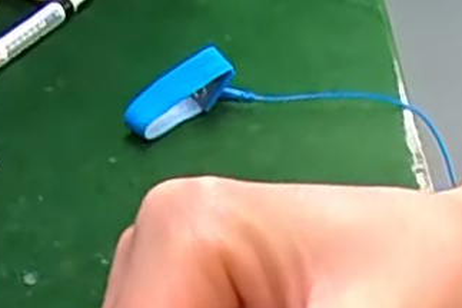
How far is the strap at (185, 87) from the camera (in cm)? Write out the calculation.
Edge pixels: (128, 129), (230, 63)
Actual size: about 7.3 cm
Size in the image = sqrt((230 - 128)^2 + (129 - 63)^2) = 121 px
Focal length: about 810 px
Distance = focal length * actual size / size in the image = 810 * 7.3 / 121 = 48.9 cm
